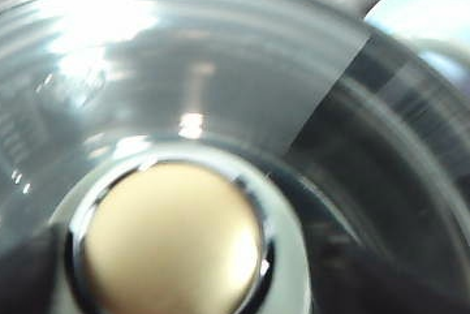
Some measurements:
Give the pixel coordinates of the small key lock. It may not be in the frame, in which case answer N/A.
N/A
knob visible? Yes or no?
Yes.
